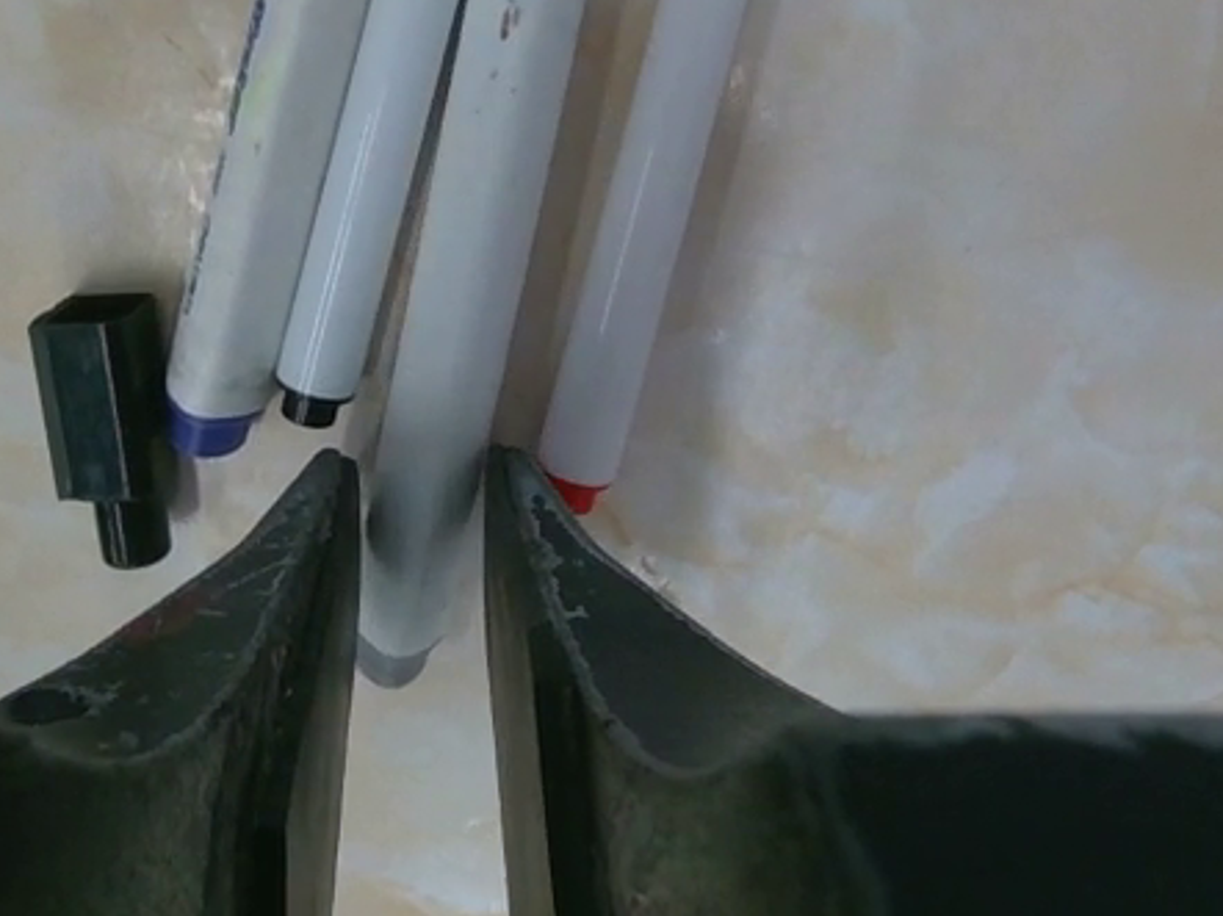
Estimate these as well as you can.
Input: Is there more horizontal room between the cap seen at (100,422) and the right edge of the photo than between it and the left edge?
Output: Yes
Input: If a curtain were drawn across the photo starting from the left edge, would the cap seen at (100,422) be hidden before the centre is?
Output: Yes
